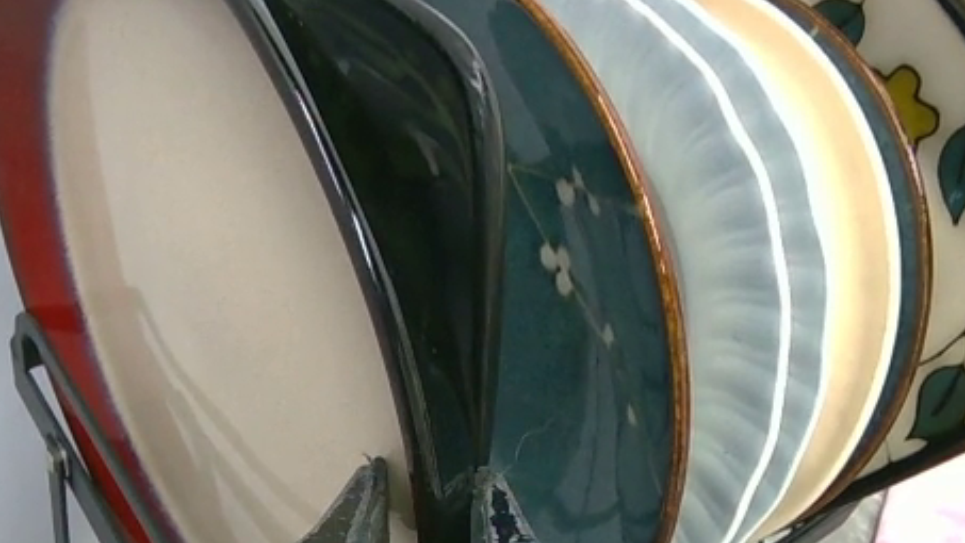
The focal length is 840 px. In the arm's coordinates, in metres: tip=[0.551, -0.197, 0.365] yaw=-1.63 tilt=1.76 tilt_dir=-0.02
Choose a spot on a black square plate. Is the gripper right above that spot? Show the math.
Black square plate: at (410, 107)
Where the gripper would land: (436, 487)
Gap right in the picture ≈ -0.015 m
Gap up in the picture ≈ 0.013 m
Picture right, in the arm's axes = (cos(yaw), sin(yaw)) = (cos(-1.63), sin(-1.63)) = (-0.059, -0.998)
Picture up, in the arm's axes = (-sin(yaw), cos(yaw)) = (0.998, -0.059)
Move = gap right × picture right + gap up × picture up = -0.015 × (-0.059, -0.998) + 0.013 × (0.998, -0.059) = (0.014, 0.014) m
Goal = tip + move = (0.551, -0.197) + (0.014, 0.014) = (0.565, -0.183) m
Length of the move = √(0.014² + 0.014²) = 0.01980 m
Lined up (within 0.02 m)? 0.01980 < 0.02, so yes
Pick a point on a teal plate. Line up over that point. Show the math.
Teal plate: at (569, 275)
Where the gripper would land: (436, 487)
Gap right in the picture ≈ 0.026 m
Gap up in the picture ≈ 0.062 m
Picture right, in the arm's axes = (cos(yaw), sin(yaw)) = (cos(-1.63), sin(-1.63)) = (-0.059, -0.998)
Picture up, in the arm's axes = (-sin(yaw), cos(yaw)) = (0.998, -0.059)
Move = gap right × picture right + gap up × picture up = 0.026 × (-0.059, -0.998) + 0.062 × (0.998, -0.059) = (0.060, -0.030) m
Goal = tip + move = (0.551, -0.197) + (0.060, -0.030) = (0.611, -0.227) m
Length of the move = √(0.060² + (-0.030)²) = 0.067 m
Lined up to begin with (within 0.02 m)? 0.067 ≥ 0.02, so no
